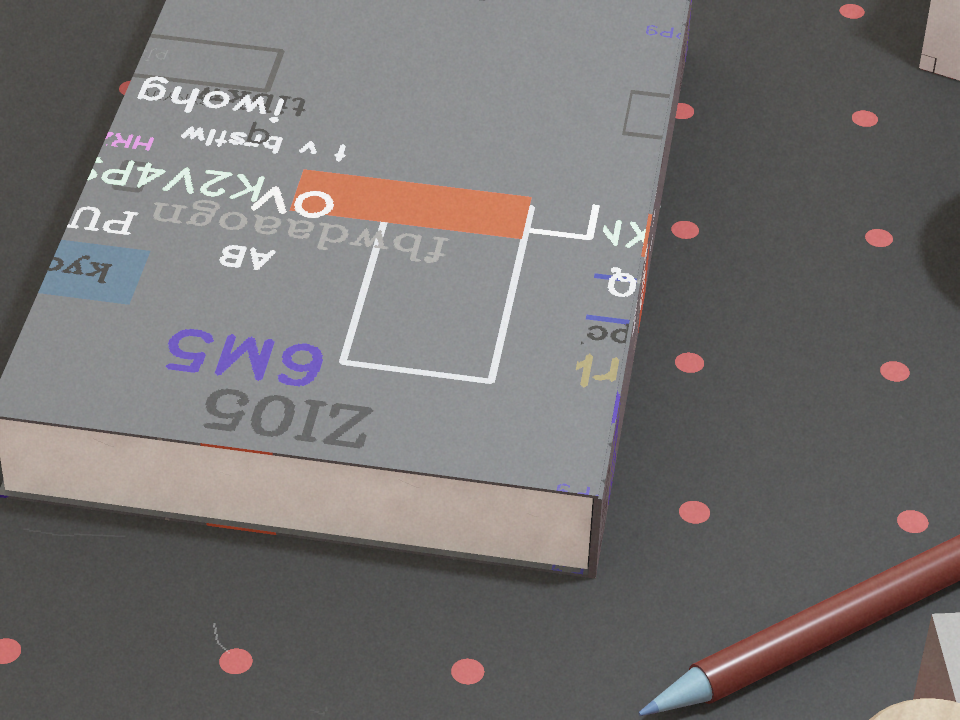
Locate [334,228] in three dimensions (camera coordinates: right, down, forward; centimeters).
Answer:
(-4.0, -3.7, 70.3)

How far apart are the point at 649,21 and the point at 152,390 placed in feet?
0.708

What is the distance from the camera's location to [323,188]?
0.715 meters

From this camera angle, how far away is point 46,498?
26.23 inches

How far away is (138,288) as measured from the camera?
683mm

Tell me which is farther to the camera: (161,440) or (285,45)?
(285,45)

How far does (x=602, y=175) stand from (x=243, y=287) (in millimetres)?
111

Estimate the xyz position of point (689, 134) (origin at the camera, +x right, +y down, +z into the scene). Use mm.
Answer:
(65, -70, 787)

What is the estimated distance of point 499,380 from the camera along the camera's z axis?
0.660 m

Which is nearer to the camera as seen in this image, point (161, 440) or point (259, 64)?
point (161, 440)

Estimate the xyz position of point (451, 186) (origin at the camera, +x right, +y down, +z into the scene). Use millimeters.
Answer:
(-8, -49, 717)

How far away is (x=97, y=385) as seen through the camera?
0.655m

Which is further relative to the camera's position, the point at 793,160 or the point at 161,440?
the point at 793,160

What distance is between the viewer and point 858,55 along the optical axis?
81.9cm

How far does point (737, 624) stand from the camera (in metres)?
0.641

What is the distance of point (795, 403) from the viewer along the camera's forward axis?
2.298ft

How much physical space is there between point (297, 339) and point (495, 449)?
0.066 meters

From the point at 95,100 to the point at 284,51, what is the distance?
70mm

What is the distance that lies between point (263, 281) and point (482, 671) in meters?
0.129

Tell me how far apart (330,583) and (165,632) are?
44 millimetres

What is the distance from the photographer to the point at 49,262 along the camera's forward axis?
2.415 ft
